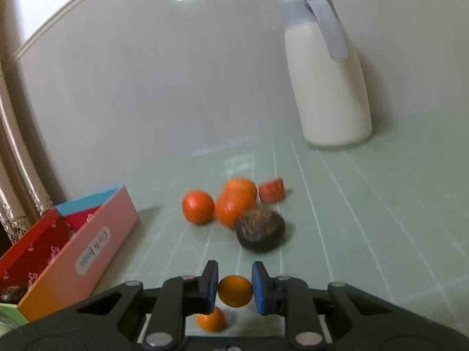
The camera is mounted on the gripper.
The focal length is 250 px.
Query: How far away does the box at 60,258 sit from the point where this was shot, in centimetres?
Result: 19.4 cm.
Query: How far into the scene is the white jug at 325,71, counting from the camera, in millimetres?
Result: 322 mm.
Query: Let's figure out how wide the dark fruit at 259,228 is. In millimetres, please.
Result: 42 mm.
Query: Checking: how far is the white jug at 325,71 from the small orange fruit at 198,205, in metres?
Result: 0.267 m.
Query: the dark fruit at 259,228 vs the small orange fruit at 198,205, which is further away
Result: The small orange fruit.
